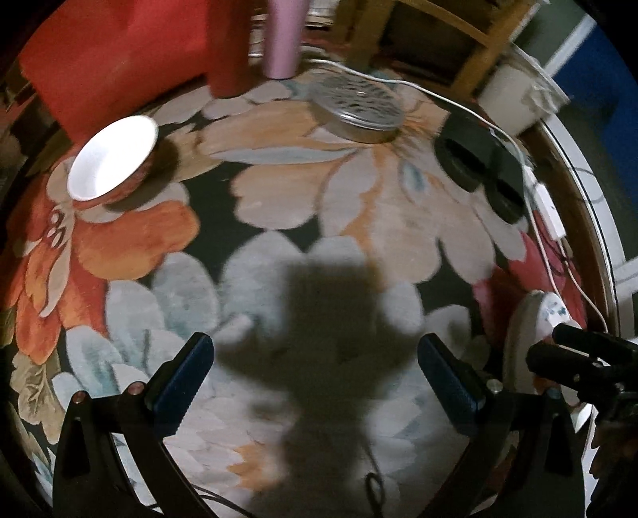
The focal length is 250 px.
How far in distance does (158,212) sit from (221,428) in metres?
0.21

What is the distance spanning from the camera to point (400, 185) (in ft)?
0.91

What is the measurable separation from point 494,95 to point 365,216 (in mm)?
612

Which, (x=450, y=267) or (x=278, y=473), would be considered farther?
(x=450, y=267)

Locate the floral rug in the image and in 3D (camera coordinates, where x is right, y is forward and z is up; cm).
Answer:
(358, 207), at (4.3, 25.1, 6.1)

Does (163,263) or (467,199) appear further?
(467,199)

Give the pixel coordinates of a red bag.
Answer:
(111, 60)

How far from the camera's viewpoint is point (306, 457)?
0.16 m

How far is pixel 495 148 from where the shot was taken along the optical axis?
0.981ft

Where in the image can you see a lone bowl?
(109,159)

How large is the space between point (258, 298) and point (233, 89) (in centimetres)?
28.9

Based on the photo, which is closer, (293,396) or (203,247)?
(293,396)

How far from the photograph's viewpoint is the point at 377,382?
198mm

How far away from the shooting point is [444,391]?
0.261 feet

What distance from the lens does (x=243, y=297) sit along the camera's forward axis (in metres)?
0.20

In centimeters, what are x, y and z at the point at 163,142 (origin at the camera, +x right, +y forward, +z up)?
(-18.9, 22.9, 15.1)

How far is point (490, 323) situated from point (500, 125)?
58.3 cm

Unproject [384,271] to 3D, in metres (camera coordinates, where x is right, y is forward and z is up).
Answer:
(0.065, 0.234, -0.005)

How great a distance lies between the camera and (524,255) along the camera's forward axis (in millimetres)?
303

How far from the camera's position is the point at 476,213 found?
11.71 inches
